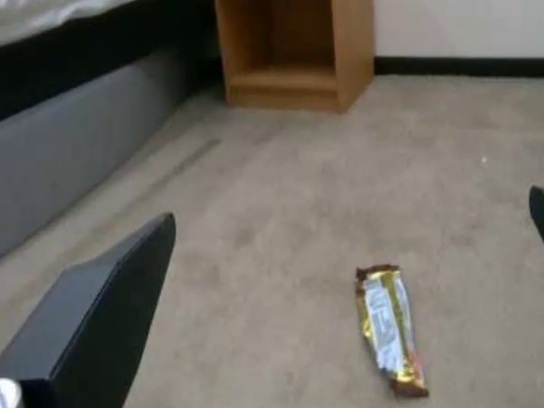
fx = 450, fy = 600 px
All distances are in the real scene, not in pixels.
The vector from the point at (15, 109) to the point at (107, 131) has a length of 9 in.
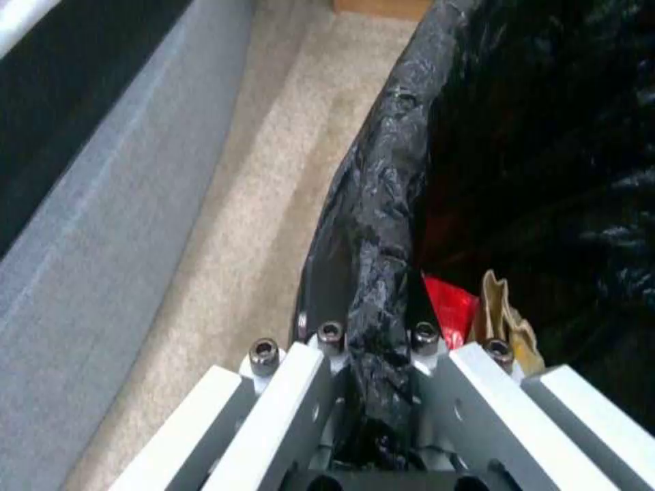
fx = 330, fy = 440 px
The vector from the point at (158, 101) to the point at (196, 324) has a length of 9 in.
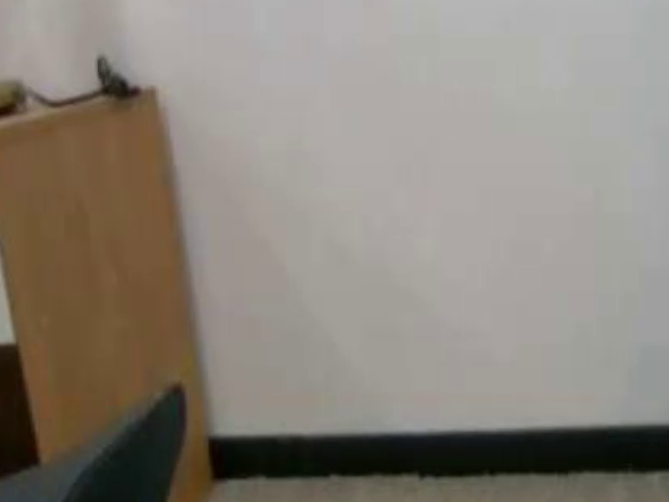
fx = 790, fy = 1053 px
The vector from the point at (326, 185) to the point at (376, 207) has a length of 3 in.
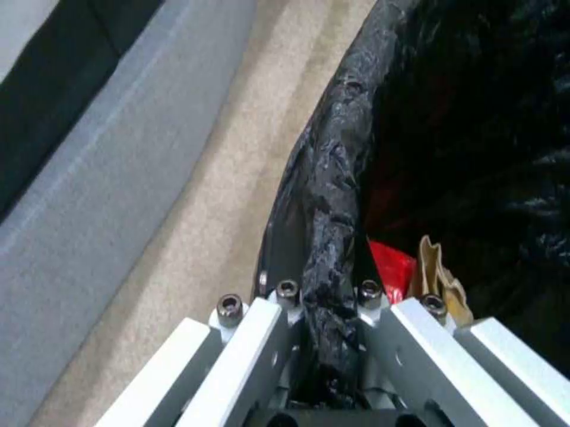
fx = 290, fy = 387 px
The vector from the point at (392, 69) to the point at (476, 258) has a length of 6 in.
